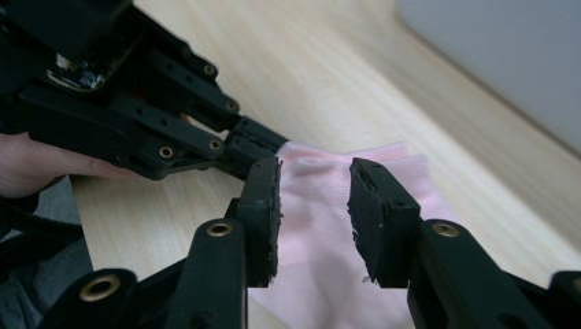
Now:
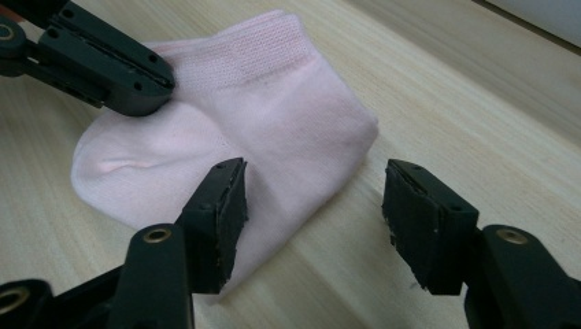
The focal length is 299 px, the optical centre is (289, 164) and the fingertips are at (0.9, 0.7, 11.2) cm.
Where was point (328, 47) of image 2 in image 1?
[439, 192]
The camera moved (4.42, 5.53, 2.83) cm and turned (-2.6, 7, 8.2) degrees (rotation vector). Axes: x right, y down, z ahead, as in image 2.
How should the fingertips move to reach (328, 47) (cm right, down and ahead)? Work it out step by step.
Same point in image 1: (439, 192)
Lens distortion: small
Corrected for the turn = (439, 192) rotated by (2.6, -7, -8.2) degrees = (397, 159)
Parallax in y = 159 - 47 = 112 px
Pixels from centre = 159 - 164 = -5 px
Depth = (focal length * move down - pixels from centre * move ahead) / parallax = (299 * 5.53 - (-5) * 2.83) / 112 = (1653.47 - (-14.15)) / 112 = 1667.62 / 112 = 14.9 cm
Right of the camera = (x - centre x) * depth / focal length = (328 - 289) * 14.9 / 299 = 1.9 cm
Down from the camera = (y - centre y) * depth / focal length = (47 - 164) * 14.9 / 299 = -5.8 cm
From the fingertips = (right, down, depth) - fingertips = (1.9, -5.8, 14.9) - (0.9, 0.7, 11.2) = (1.0, -6.5, 3.7) cm
Between the fingers? no
